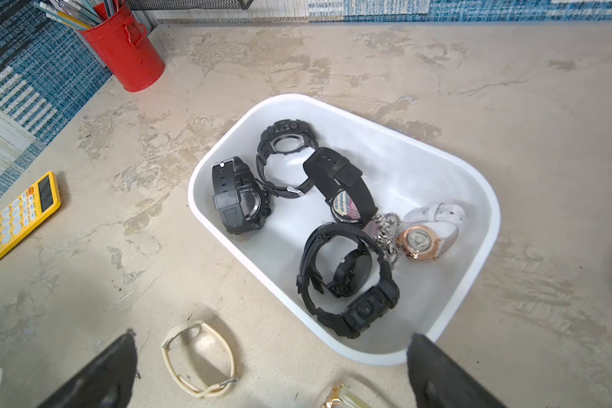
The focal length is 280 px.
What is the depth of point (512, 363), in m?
0.200
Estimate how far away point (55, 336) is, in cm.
31.7
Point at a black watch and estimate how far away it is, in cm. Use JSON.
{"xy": [289, 133], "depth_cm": 30.7}
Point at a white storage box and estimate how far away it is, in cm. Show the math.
Pixel: (414, 175)
Endpoints: (244, 116), (458, 307)
Size in pixels = √((458 - 244)² + (307 - 116)²) = 287 px
Real size ≈ 25.7 cm
Depth = focal length · real size / size in pixels = 280 · 25.7 / 287 = 25.1 cm
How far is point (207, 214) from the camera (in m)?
0.278
